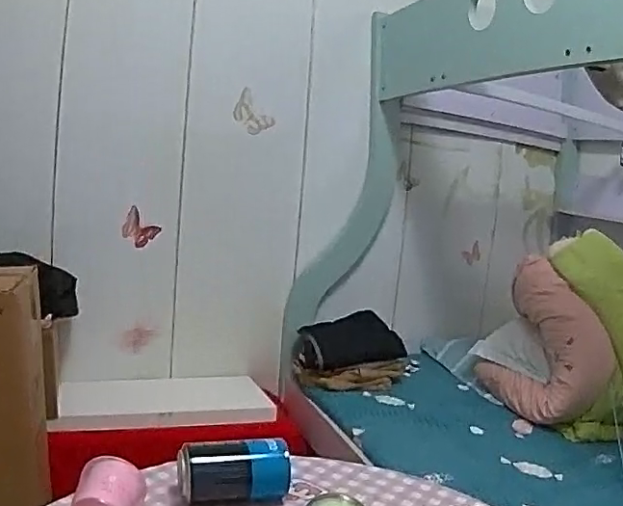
(1) Locate a dark blue can and estimate the distance from the camera (feet).
Solution: (234, 470), 1.8 ft
(2) Give a pixel on a pink cup, and its distance along the optical axis in feet.
Solution: (106, 499), 1.6 ft
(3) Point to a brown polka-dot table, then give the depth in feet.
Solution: brown polka-dot table not visible
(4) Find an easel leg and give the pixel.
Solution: can't see any easel leg
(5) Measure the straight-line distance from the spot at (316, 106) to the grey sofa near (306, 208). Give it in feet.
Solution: no grey sofa in this image
